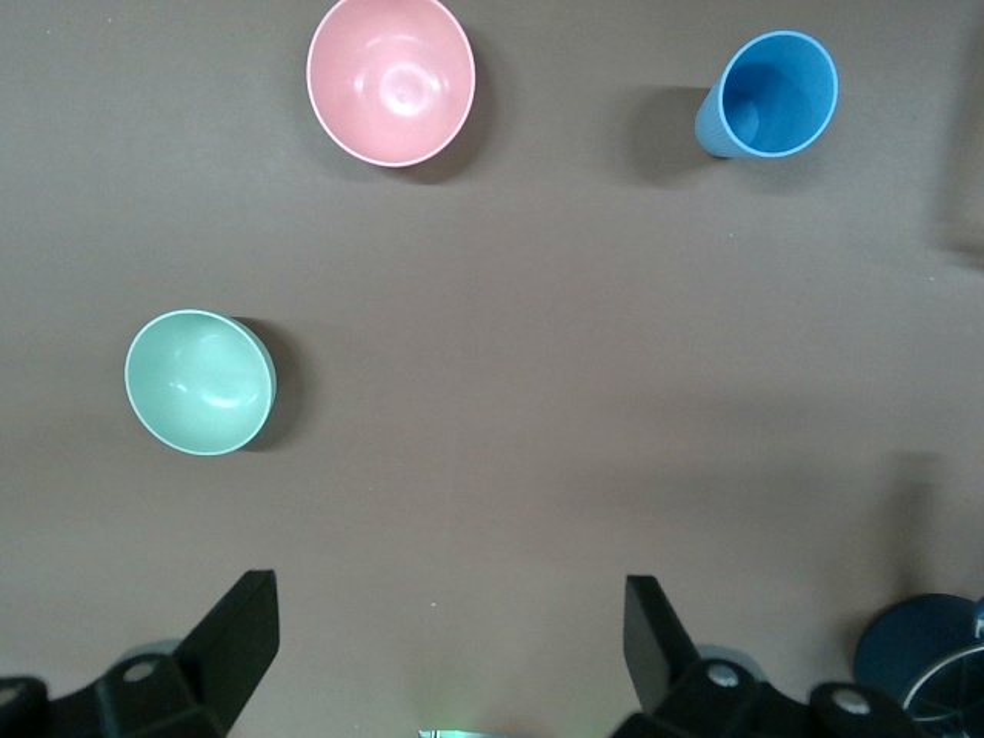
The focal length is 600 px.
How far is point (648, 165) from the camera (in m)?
0.527
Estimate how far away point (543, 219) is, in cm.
54.1
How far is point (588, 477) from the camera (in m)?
0.592
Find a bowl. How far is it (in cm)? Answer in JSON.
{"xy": [391, 62], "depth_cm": 50.5}
